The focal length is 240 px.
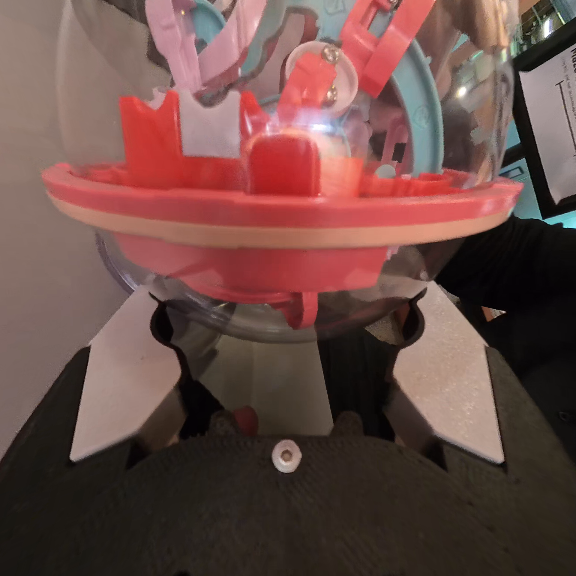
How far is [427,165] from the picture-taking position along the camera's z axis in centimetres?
6.2

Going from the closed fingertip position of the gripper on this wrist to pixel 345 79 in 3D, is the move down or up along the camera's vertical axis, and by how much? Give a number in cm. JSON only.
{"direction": "up", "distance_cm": 3.0}

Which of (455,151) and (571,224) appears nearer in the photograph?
(455,151)

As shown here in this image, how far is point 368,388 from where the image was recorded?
352mm

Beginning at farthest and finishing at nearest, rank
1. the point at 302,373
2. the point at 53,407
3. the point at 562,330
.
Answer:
the point at 562,330, the point at 302,373, the point at 53,407

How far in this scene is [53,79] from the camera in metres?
0.151

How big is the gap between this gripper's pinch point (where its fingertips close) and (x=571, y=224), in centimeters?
466.7

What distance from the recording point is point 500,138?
0.225ft

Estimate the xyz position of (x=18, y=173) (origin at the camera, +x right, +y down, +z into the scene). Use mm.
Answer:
(-142, -61, 128)

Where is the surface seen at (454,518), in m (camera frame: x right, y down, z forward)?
(0.028, 0.039, 0.041)

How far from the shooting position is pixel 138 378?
0.226ft

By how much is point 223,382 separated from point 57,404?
11.5 cm

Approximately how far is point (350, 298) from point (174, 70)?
0.077m

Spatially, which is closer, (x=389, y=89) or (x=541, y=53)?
(x=389, y=89)

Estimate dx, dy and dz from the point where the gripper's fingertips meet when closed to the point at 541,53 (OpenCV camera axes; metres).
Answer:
(0.315, -0.276, 0.149)

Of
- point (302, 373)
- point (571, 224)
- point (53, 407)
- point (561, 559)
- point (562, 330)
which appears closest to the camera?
point (561, 559)

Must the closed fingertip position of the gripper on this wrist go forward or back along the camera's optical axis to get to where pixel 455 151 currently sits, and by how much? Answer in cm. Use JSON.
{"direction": "back", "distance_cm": 8.8}

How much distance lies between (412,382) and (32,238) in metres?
0.183

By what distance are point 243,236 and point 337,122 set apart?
3.2 centimetres

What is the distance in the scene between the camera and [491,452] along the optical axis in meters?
0.053

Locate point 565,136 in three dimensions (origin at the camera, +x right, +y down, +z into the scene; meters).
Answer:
(0.386, -0.210, 0.336)

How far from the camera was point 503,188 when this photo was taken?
0.207 feet

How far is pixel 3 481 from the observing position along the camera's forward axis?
4.9 centimetres

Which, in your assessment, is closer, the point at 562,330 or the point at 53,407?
the point at 53,407

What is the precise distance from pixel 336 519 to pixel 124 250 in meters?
0.076

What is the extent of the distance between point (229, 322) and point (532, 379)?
33.2 centimetres

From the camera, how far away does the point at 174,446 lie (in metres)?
0.051
